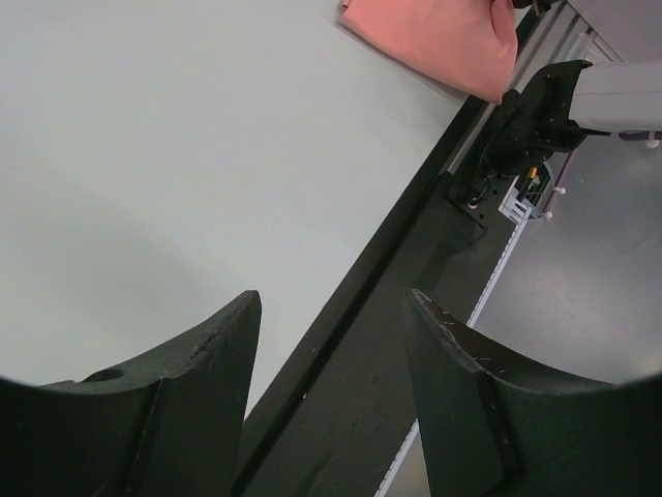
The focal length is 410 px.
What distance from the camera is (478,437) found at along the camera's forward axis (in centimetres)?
7.5

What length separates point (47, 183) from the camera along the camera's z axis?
35.4 cm

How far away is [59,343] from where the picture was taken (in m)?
0.339

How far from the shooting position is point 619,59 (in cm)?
63.9

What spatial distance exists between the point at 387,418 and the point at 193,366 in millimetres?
384

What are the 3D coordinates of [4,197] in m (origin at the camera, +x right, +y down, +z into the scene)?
(-0.282, -0.047, 0.342)

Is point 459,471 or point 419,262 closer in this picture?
point 459,471

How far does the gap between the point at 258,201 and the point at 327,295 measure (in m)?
0.121

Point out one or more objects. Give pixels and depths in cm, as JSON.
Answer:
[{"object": "pink shirt", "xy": [434, 42], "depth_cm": 49.7}]

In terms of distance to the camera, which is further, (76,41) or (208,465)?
(76,41)

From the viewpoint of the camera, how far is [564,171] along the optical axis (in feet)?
1.819

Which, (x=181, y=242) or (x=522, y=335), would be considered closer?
(x=181, y=242)

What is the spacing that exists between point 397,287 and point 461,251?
0.098 meters

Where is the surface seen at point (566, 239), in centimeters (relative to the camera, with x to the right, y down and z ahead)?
(31.5, -1.6, 54.5)

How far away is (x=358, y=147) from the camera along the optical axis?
1.525 feet

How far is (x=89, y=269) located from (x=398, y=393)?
32.6 cm

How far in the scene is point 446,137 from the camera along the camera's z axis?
51.4cm

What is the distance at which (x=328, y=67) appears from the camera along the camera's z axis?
46.7 cm
